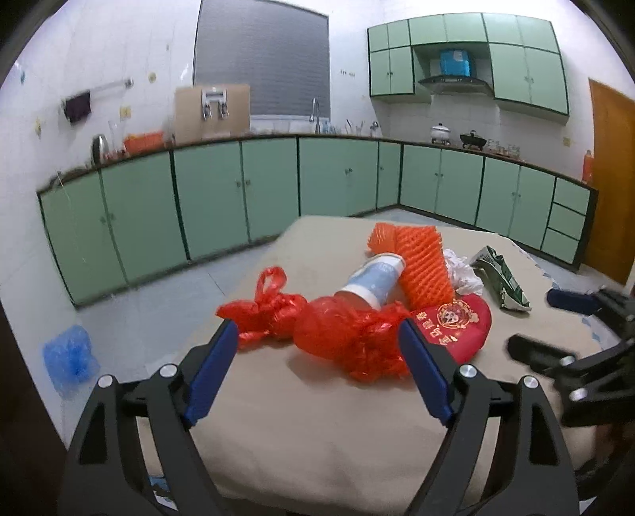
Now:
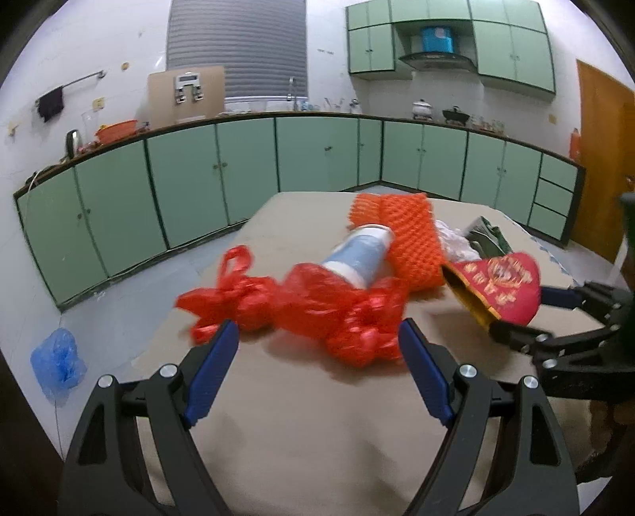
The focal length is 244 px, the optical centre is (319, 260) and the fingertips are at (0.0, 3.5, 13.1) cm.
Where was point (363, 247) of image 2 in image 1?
[379, 273]
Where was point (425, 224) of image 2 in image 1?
[434, 253]
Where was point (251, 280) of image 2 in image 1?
[284, 296]
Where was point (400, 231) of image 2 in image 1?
[412, 260]
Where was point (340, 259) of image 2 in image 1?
[358, 283]
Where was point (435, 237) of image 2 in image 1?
[442, 265]
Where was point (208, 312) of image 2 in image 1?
[247, 321]
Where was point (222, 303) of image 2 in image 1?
[259, 314]
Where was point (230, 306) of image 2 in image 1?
[266, 317]
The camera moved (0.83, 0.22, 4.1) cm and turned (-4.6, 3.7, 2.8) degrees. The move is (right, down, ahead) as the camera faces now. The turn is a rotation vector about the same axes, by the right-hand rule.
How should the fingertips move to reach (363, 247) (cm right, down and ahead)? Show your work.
In image 1: (379, 273)
Lens distortion: small
With the camera's turn undone = (379, 273) rotated by (4.6, -3.7, -2.8) degrees = (363, 251)
Disparity in y = 251 - 247 = 4 px, too small to triangulate
Depth by eye ≈ 21.4 cm
Right of the camera = (x - centre x) · depth / focal length = (363 - 319) · 21.4 / 244 = 3.9 cm
Down from the camera = (y - centre y) · depth / focal length = (247 - 260) · 21.4 / 244 = -1.1 cm
Offset = (right, down, depth) - fingertips = (3.9, -1.1, 21.4) - (0.0, 3.5, 13.1) = (3.9, -4.6, 8.3) cm
If I closed now, would that point be between the fingertips? no
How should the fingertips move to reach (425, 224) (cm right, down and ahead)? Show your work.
In image 1: (434, 253)
Lens distortion: too large to triangulate
Depth by eye ≈ 25.4 cm
Right of the camera ≈ 12.0 cm
Down from the camera ≈ -4.1 cm
Offset = (right, down, depth) - fingertips = (12.0, -4.1, 25.4) - (0.0, 3.5, 13.1) = (12.0, -7.6, 12.3) cm
If I closed now, would that point be between the fingertips? no
